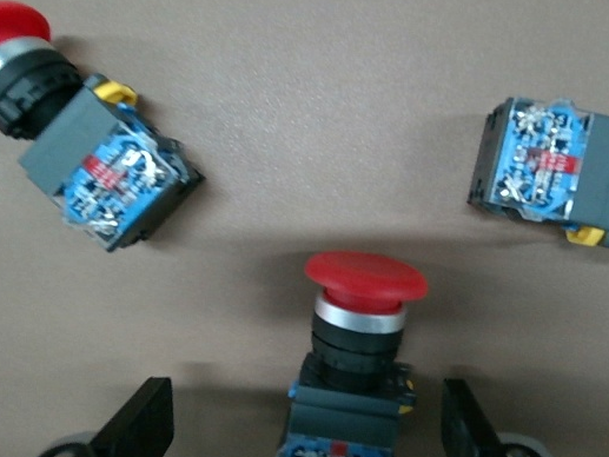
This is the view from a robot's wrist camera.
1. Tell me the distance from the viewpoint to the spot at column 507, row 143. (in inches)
The spot at column 507, row 143 sits about 5.1 in away.
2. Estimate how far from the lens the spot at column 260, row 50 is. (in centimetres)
16.0 cm, roughly.
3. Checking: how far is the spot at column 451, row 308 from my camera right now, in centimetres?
16.1 cm from the camera.
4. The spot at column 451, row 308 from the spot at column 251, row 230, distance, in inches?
~3.0 in
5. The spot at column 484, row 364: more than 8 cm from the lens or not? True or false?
true
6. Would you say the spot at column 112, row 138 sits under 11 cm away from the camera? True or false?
false
